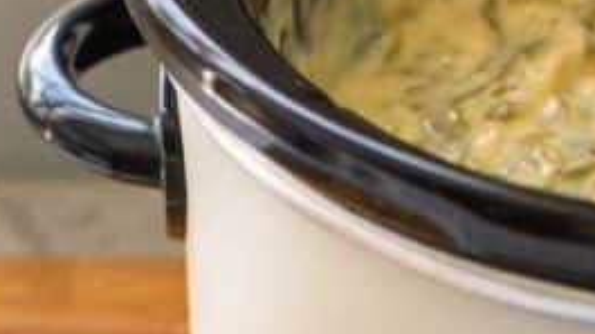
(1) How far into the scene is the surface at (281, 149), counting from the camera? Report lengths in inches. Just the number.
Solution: 36.5
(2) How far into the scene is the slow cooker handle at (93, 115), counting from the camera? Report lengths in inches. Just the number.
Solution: 41.0
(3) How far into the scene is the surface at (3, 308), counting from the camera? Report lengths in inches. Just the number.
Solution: 49.3
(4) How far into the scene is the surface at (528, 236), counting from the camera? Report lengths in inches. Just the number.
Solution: 35.4
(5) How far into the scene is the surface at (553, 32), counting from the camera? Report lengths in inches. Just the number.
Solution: 43.4
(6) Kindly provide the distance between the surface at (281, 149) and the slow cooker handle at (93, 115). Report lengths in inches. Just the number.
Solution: 5.1
